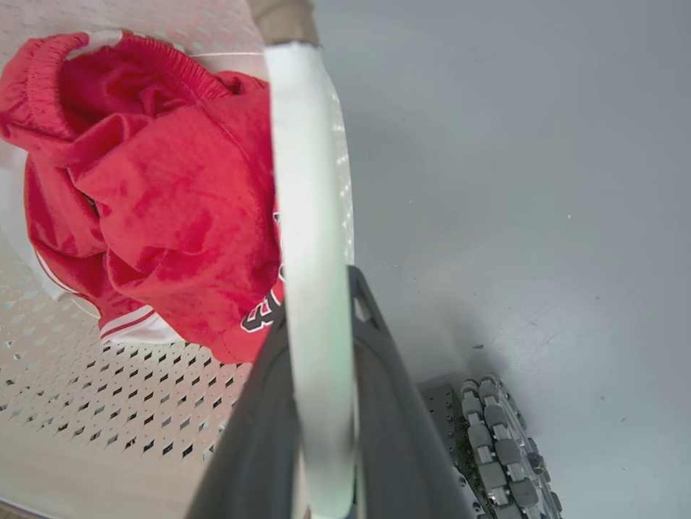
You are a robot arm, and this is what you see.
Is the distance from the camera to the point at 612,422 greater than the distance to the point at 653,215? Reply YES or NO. YES.
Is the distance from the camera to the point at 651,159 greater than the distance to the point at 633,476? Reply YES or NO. NO.
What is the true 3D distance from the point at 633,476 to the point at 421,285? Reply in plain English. The point at 421,285 lies at a distance from the point at 633,476 of about 15.6 inches.
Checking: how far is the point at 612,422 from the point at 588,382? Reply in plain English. Straight-line distance, the point at 612,422 to the point at 588,382: 2.7 inches.
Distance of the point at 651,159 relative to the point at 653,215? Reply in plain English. From the point at 653,215 to the point at 651,159 it is 2.4 inches.
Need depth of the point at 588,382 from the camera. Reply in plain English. The point at 588,382 has a depth from the camera of 18.7 inches.
